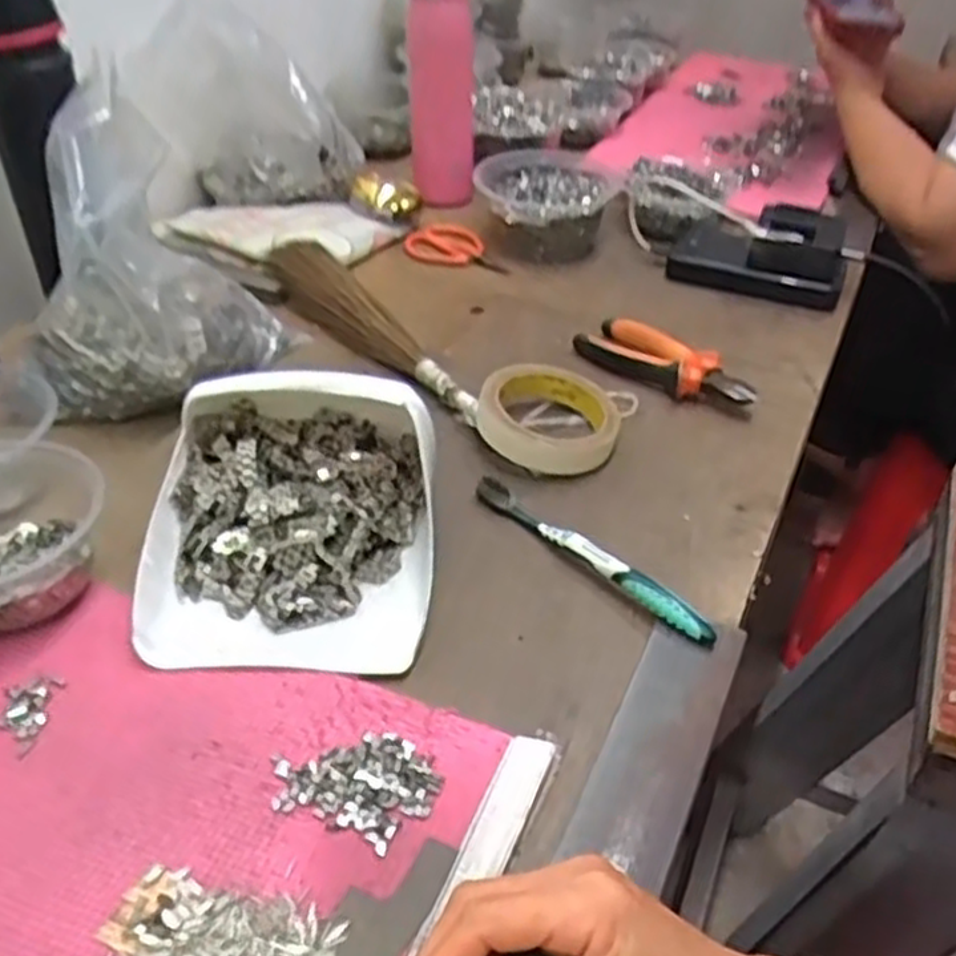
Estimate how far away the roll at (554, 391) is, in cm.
64.6
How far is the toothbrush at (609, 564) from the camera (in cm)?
55.0
